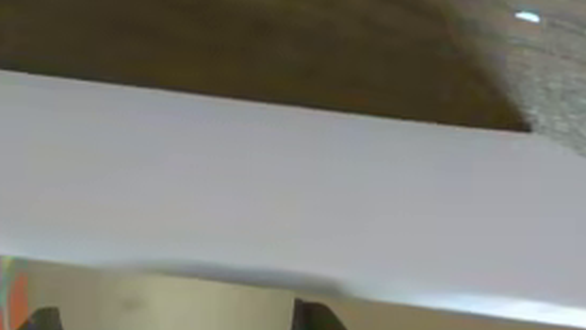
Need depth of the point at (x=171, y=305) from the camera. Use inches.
7.0 in
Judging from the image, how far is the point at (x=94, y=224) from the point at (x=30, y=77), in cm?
9.3 cm
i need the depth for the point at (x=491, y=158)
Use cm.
14.4 cm
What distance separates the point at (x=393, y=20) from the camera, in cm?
16.7 cm
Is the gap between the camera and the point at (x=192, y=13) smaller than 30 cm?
yes
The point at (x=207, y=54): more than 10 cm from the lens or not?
yes
